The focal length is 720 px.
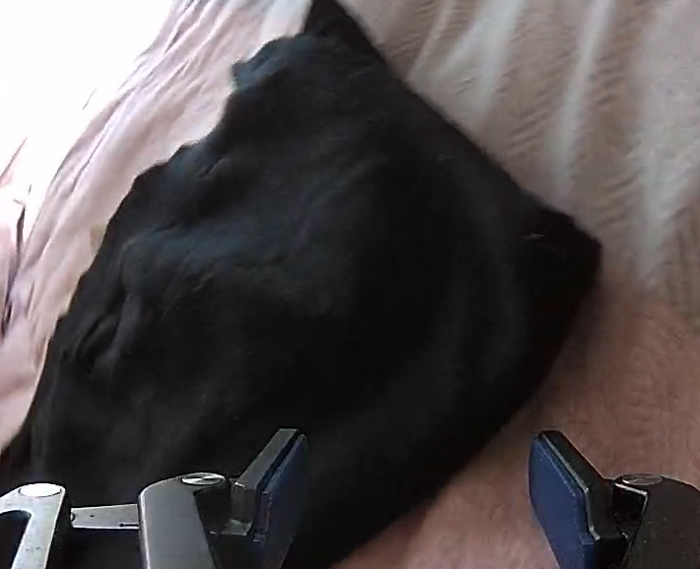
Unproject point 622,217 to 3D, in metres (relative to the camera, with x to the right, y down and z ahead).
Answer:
(0.068, -0.017, 0.176)

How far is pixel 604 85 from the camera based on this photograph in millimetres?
198

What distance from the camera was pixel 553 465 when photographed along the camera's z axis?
0.371ft

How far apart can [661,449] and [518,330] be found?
5.0cm

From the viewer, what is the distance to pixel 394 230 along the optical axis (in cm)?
23.2

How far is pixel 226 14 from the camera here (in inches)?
22.99

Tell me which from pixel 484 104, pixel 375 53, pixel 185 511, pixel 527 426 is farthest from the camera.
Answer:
pixel 375 53

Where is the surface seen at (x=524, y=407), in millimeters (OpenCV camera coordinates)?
(43, 31, 180)

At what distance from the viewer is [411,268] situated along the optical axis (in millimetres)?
224

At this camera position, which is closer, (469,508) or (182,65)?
(469,508)

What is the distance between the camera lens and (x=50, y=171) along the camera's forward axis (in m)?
0.97

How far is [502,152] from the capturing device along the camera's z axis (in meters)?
0.23

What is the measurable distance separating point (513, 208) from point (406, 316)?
0.153 ft

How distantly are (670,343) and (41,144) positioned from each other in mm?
1197

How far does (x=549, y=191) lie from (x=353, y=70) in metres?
0.13

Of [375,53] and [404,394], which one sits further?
[375,53]

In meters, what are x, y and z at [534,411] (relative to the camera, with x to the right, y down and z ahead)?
(0.045, 0.032, 0.177)

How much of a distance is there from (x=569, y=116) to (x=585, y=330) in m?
0.07

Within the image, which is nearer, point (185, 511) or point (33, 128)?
point (185, 511)

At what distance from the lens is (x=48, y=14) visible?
2.19 meters

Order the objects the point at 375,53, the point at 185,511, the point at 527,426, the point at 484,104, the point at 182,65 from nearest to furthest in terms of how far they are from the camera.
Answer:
the point at 185,511, the point at 527,426, the point at 484,104, the point at 375,53, the point at 182,65

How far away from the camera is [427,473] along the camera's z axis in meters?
0.19

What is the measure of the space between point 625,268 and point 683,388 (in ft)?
0.12
